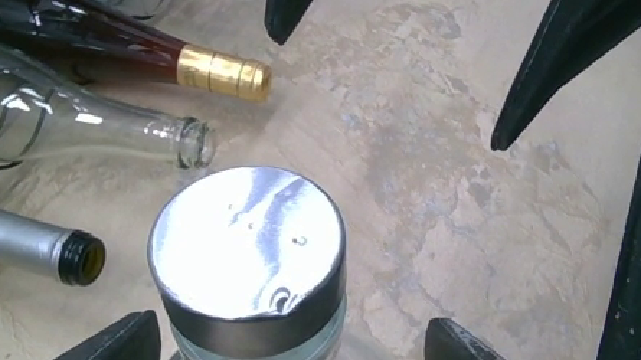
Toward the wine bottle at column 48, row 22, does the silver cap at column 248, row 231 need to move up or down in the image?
up
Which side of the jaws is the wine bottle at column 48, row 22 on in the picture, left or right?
left
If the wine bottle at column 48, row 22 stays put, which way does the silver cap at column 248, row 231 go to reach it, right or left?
left
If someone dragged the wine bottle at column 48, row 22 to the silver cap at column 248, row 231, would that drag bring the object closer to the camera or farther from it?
closer
